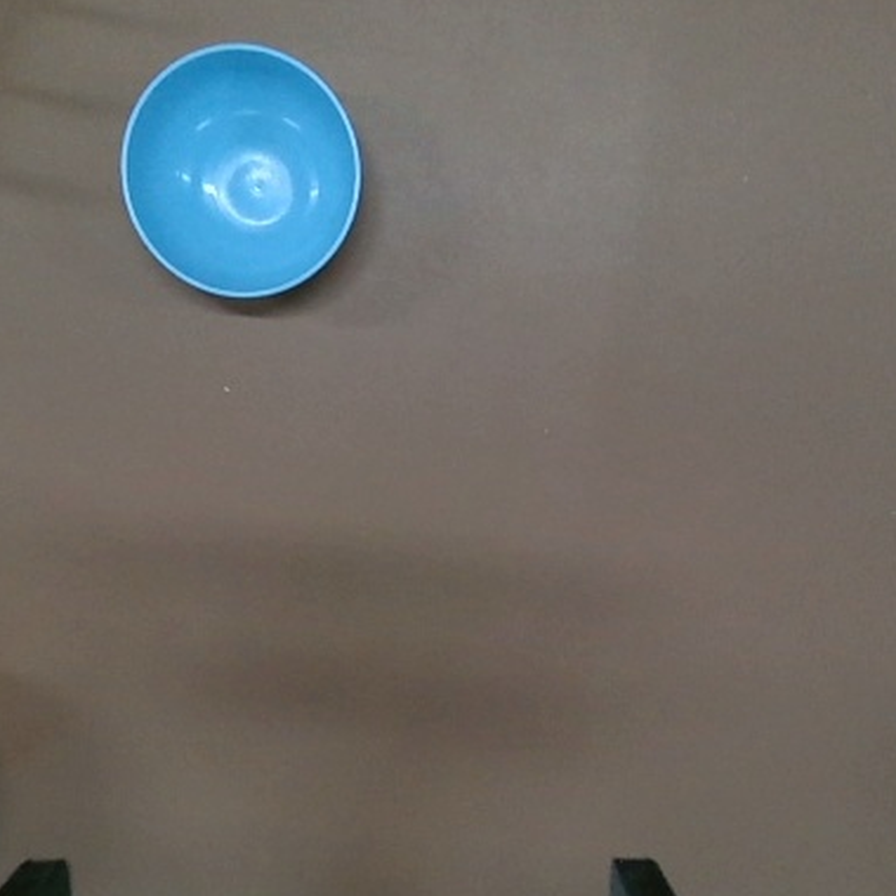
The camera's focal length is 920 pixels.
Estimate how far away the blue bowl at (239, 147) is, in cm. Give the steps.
Actual span ≈ 13.5 cm
Edge pixels: (240, 45), (240, 295)
Span in pixels = 295 - 45 = 250 px
Distance = focal length × actual span / span in pixels = 920 × 13.5 / 250 = 49.7 cm
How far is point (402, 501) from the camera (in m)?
0.601
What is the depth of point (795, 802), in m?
0.643
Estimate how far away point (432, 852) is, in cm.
65.7
